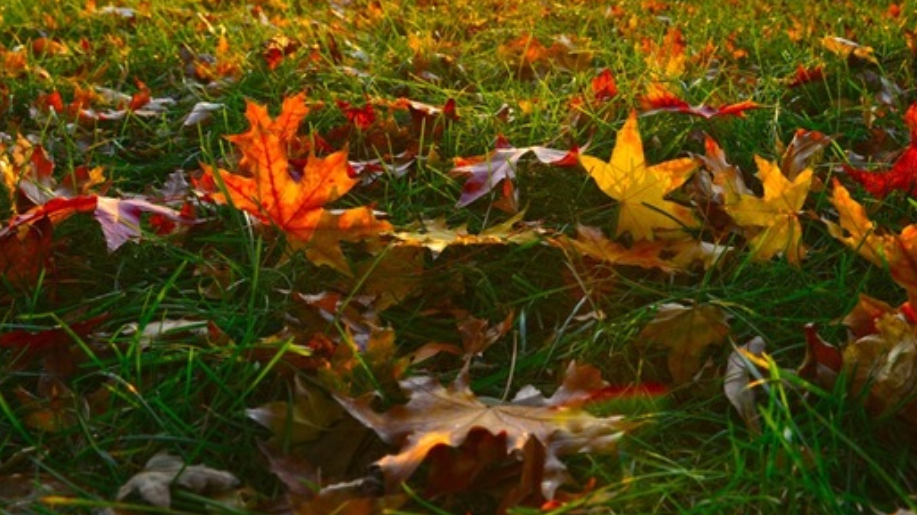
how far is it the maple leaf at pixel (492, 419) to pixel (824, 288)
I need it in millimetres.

The distance is about 187mm.

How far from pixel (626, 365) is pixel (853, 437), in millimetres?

I'd say 120mm.

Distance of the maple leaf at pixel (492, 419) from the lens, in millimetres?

Looks like 549mm.

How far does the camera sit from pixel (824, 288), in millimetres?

577mm from the camera.

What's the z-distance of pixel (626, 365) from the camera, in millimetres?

Roughly 571mm.

